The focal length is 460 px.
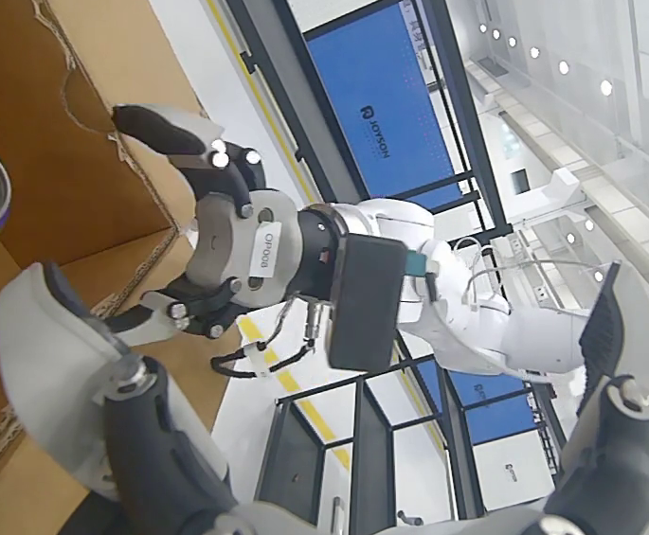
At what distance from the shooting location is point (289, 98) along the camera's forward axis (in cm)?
89.9

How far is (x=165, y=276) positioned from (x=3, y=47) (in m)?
0.198

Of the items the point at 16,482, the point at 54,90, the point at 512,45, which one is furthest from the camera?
the point at 512,45

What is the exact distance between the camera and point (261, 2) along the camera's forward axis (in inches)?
36.93

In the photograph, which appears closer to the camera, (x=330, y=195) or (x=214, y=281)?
(x=214, y=281)

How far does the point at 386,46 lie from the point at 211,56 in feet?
3.436

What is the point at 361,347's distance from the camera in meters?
0.223

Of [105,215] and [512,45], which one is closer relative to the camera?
[105,215]

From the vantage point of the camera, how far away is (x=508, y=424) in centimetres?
421.7

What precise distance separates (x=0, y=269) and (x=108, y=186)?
123 mm

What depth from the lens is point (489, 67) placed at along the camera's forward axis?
6569mm

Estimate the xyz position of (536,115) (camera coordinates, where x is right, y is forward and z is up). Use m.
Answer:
(3.133, 6.278, 2.268)

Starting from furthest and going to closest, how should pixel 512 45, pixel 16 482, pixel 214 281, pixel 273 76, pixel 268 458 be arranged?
pixel 512 45 > pixel 268 458 > pixel 273 76 > pixel 214 281 > pixel 16 482

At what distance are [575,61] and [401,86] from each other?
14.520 feet

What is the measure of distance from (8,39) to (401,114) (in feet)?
9.409

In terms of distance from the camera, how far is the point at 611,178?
18.357 feet

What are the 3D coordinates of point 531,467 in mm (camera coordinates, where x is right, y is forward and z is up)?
(2090, 4423, -2048)

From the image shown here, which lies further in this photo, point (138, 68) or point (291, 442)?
point (291, 442)

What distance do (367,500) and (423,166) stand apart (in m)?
2.286

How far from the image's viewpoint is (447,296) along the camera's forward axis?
39.3 centimetres

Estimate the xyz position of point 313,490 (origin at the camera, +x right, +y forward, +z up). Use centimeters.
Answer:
(-4.6, 195.0, -93.2)

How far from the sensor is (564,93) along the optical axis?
6082mm

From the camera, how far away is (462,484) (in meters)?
1.470
